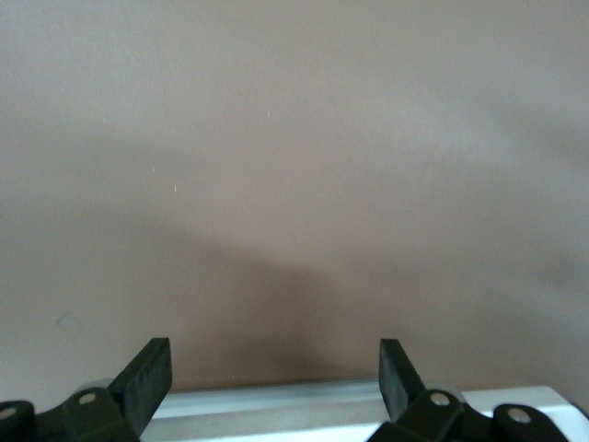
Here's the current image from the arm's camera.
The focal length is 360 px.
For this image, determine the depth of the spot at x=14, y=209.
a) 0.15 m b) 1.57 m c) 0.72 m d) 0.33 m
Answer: d) 0.33 m
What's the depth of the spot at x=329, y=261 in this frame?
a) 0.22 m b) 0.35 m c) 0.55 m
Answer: b) 0.35 m
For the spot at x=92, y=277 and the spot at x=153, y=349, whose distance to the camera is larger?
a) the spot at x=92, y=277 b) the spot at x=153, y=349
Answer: a) the spot at x=92, y=277
